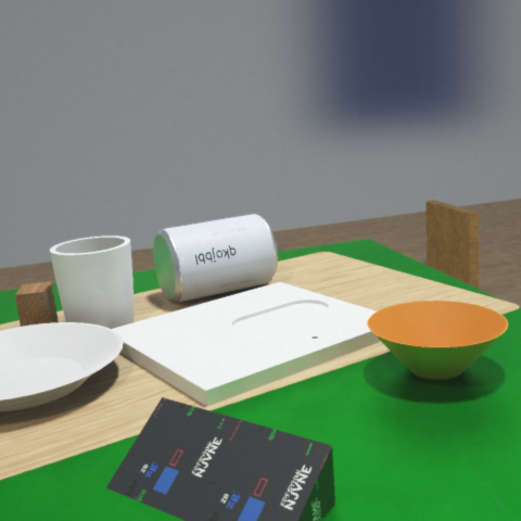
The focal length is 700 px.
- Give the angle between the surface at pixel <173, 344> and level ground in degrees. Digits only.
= 0
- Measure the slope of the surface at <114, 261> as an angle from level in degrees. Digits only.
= 87
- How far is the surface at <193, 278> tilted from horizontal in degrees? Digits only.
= 79
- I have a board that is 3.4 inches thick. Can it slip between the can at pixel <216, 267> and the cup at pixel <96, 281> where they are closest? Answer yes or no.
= no
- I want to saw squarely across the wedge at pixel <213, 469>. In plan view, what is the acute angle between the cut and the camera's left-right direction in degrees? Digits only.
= 52
